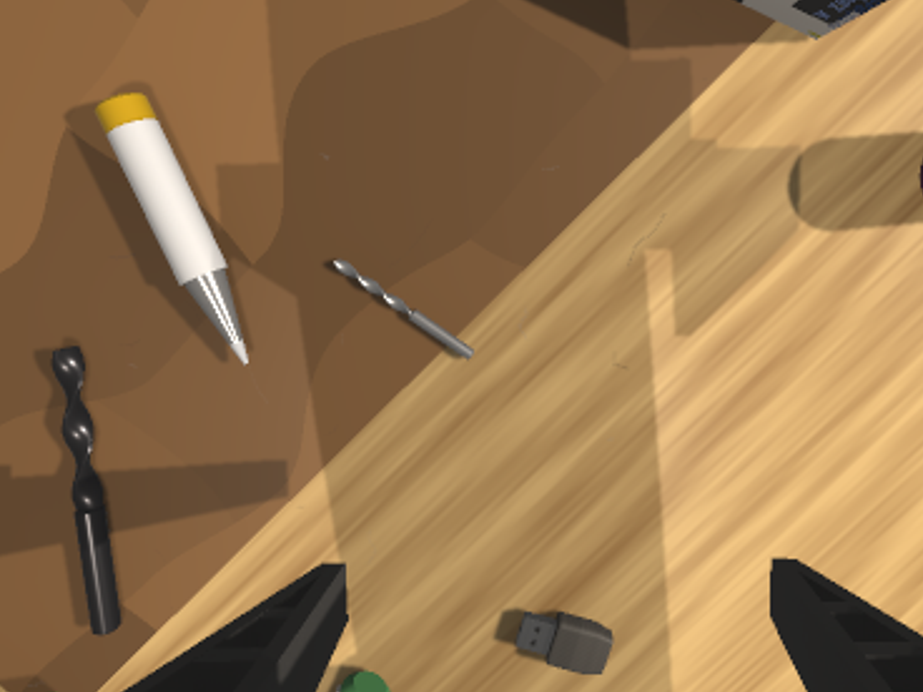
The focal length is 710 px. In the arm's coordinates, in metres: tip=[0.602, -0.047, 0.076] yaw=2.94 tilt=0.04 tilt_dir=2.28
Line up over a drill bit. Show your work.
Drill bit: pixel (412, 314)
Spot straight below the gripper: (545, 427)
Error right in the picture ≈ -0.044 m
Error up in the picture ≈ 0.042 m
Picture right, in the arm's axes = (cos(yaw), sin(yaw)) = (cos(2.94), sin(2.94)) = (-0.980, 0.200)
Picture up, in the arm's axes = (-sin(yaw), cos(yaw)) = (-0.200, -0.980)
Move = error right × picture right + error up × picture up = -0.044 × (-0.980, 0.200) + 0.042 × (-0.200, -0.980) = (0.035, -0.050) m
New position = tip + move = (0.602, -0.047) + (0.035, -0.050) = (0.637, -0.097) m
Distance to move = √(0.035² + (-0.050)²) = 0.061 m
Lined up before moving (within 0.02 m)? 0.061 ≥ 0.02, so no
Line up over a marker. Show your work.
Marker: pixel (171, 209)
Spot straight below the gripper: (545, 427)
Error right in the picture ≈ -0.116 m
Error up in the picture ≈ 0.079 m
Picture right, in the arm's axes = (cos(yaw), sin(yaw)) = (cos(2.94), sin(2.94)) = (-0.980, 0.200)
Picture up, in the arm's axes = (-sin(yaw), cos(yaw)) = (-0.200, -0.980)
Move = error right × picture right + error up × picture up = -0.116 × (-0.980, 0.200) + 0.079 × (-0.200, -0.980) = (0.098, -0.101) m
New position = tip + move = (0.602, -0.047) + (0.098, -0.101) = (0.700, -0.148) m
Distance to move = √(0.098² + (-0.101)²) = 0.141 m
Lined up before moving (within 0.02 m)? 0.141 ≥ 0.02, so no
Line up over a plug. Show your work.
Plug: pixel (568, 640)
Spot straight below the gripper: (545, 427)
Error right in the picture ≈ 0.006 m
Error up in the picture ≈ -0.076 m
Picture right, in the arm's axes = (cos(yaw), sin(yaw)) = (cos(2.94), sin(2.94)) = (-0.980, 0.200)
Picture up, in the arm's axes = (-sin(yaw), cos(yaw)) = (-0.200, -0.980)
Move = error right × picture right + error up × picture up = 0.006 × (-0.980, 0.200) + (-0.076) × (-0.200, -0.980) = (0.009, 0.076) m
New position = tip + move = (0.602, -0.047) + (0.009, 0.076) = (0.611, 0.029) m
Distance to move = √(0.009² + 0.076²) = 0.077 m
Lined up before moving (within 0.02 m)? 0.077 ≥ 0.02, so no
